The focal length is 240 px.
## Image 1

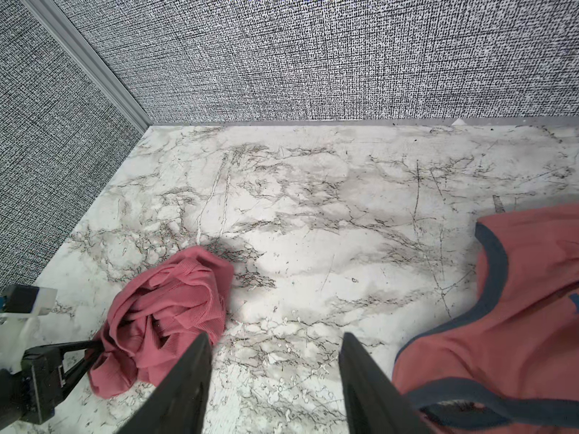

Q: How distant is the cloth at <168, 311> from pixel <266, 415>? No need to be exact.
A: Around 7 inches.
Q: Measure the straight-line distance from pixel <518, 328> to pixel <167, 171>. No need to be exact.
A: Around 25 inches.
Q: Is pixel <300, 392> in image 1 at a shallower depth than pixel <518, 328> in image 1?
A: No.
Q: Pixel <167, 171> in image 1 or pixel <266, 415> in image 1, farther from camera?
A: Pixel <167, 171> in image 1.
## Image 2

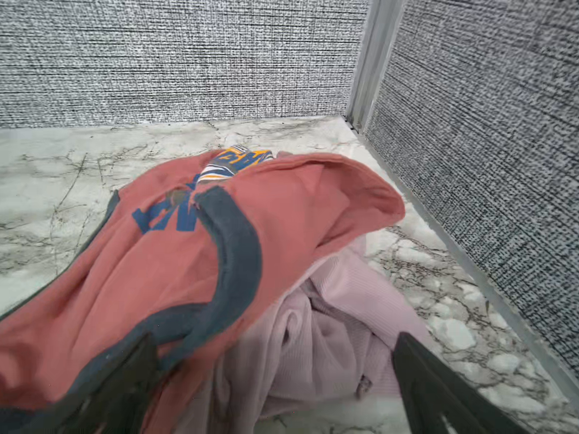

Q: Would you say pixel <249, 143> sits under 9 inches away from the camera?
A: No.
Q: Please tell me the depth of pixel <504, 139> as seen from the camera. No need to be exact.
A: Around 10 inches.
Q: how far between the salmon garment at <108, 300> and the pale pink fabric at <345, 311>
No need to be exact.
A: Around 5 inches.
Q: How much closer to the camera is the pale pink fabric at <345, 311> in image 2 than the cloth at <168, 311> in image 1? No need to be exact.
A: 7 inches.
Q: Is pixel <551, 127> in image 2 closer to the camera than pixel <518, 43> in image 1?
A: Yes.
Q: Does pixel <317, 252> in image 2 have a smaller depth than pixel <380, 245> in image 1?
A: Yes.
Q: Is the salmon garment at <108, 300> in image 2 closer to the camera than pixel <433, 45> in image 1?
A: Yes.
